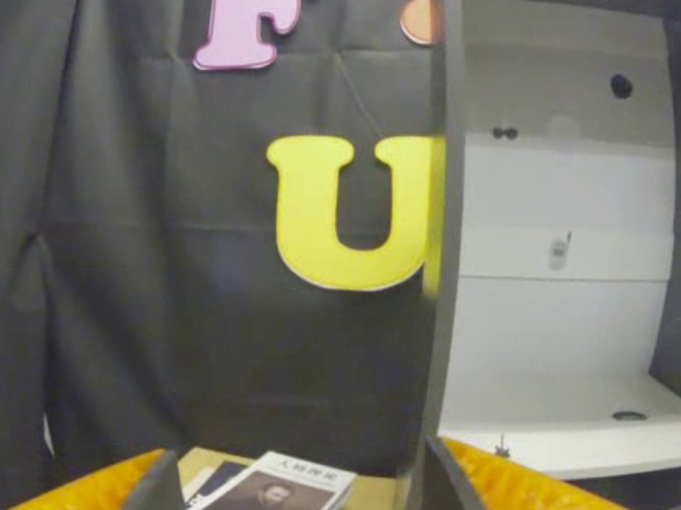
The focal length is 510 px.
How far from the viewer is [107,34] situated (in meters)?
1.031

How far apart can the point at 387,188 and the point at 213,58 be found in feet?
1.731

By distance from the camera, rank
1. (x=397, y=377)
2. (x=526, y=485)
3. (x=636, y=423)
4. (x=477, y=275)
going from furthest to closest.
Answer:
(x=397, y=377) → (x=477, y=275) → (x=636, y=423) → (x=526, y=485)

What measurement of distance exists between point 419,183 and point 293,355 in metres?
0.481

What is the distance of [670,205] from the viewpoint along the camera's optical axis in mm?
645

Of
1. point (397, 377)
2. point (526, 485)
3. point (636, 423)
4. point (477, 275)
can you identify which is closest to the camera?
point (526, 485)

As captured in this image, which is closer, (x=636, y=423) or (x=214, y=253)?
(x=636, y=423)

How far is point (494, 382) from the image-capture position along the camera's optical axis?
27.19 inches

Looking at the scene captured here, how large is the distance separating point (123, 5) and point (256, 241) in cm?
79.6

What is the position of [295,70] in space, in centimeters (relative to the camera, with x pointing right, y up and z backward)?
(-9.4, 45.7, -101.3)

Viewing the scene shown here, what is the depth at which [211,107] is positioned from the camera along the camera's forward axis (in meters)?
1.041

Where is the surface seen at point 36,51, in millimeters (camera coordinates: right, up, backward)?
(-732, 547, -943)

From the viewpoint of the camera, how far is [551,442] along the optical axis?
0.496 m

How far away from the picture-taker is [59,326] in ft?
3.400

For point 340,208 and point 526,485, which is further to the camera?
point 340,208

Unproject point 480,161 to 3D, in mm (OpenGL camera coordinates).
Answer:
(210, 153, -706)

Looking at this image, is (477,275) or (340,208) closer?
(477,275)

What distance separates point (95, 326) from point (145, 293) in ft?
0.531

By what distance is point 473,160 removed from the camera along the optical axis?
709 mm

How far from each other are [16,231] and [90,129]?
1.064 ft

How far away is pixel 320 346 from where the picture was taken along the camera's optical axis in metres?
1.024

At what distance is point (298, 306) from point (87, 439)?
67.6cm

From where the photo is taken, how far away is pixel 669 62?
2.038 feet
